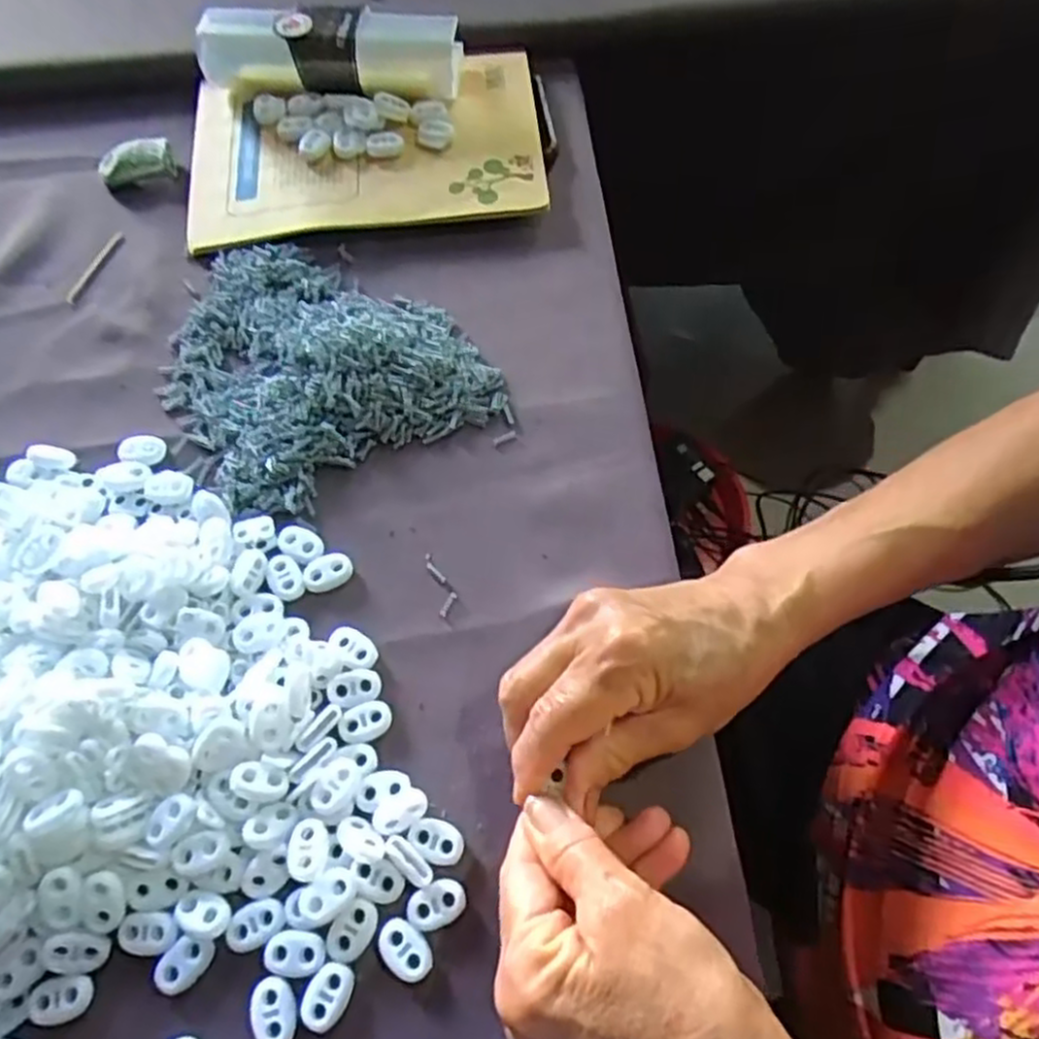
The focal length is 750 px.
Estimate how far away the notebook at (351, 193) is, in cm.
44.8
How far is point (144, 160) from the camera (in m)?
0.439
